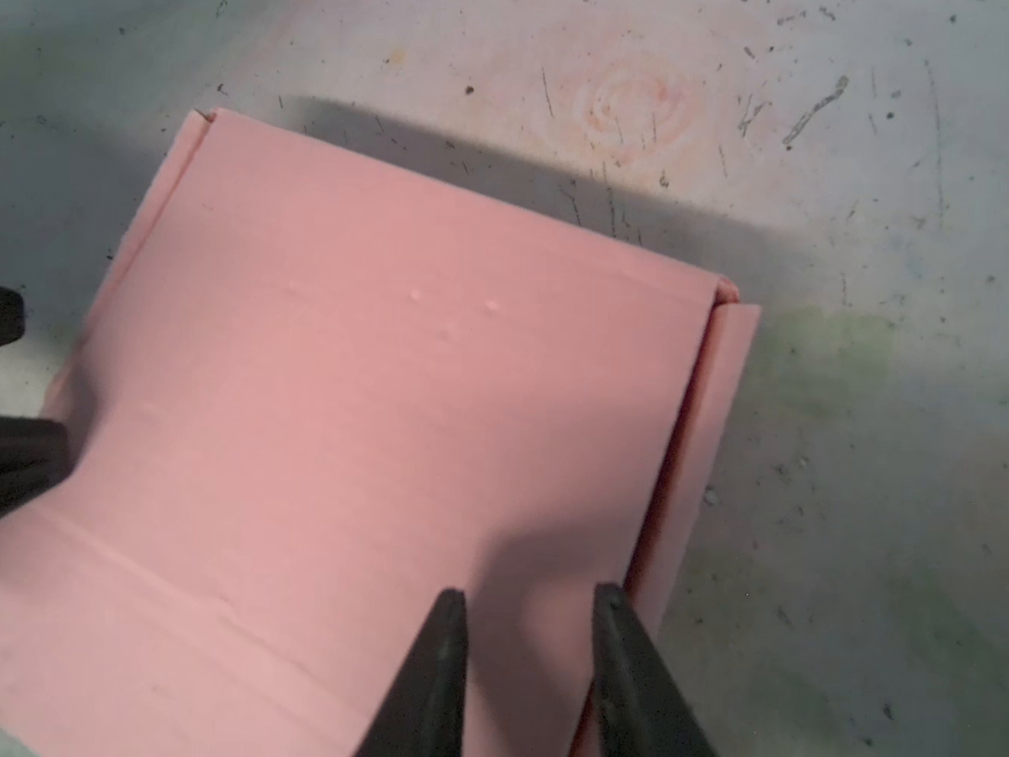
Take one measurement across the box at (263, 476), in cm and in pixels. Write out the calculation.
Actual size ~ 15.4 cm
Edges: (46, 405), (662, 609)
Size in the image = sqrt((662 - 46)**2 + (609 - 405)**2) = 649 px
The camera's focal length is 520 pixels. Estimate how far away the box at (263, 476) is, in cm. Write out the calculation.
Depth = focal length * actual size / size in the image = 520 * 15.4 / 649 = 12.3 cm
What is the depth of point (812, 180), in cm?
15.6
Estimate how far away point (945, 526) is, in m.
0.131
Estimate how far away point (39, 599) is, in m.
0.117
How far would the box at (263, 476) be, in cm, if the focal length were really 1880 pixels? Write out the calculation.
Depth = focal length * actual size / size in the image = 1880 * 15.4 / 649 = 44.6 cm
